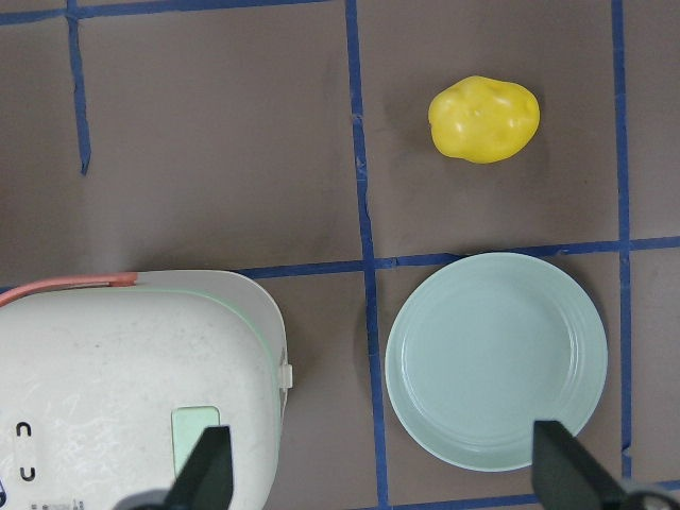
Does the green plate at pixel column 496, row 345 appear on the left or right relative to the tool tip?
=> right
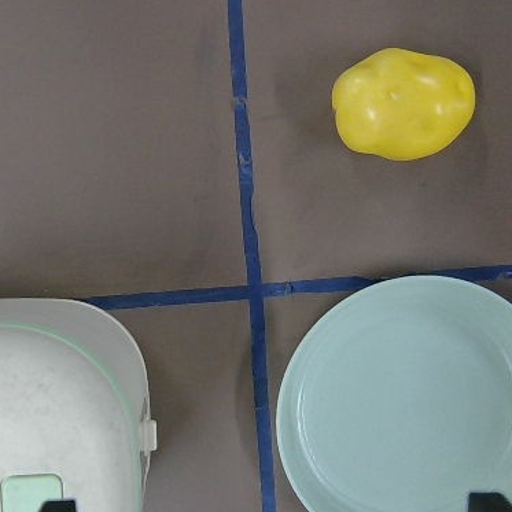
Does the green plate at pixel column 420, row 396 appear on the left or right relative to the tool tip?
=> right
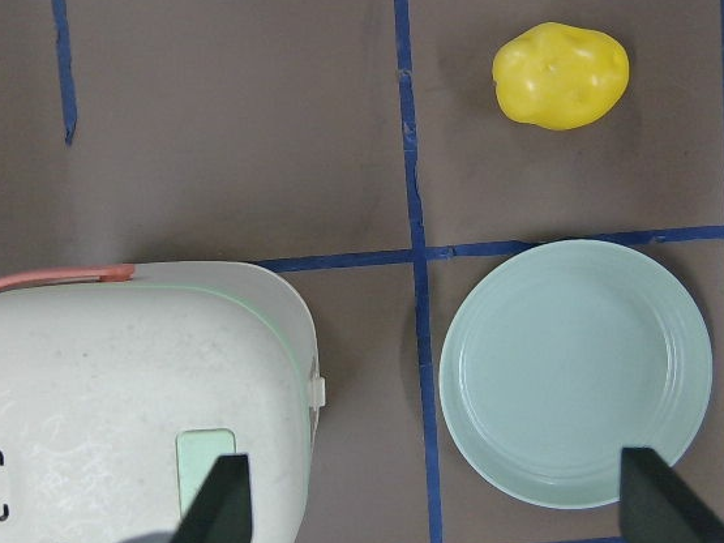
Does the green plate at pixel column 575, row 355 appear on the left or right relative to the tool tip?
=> right
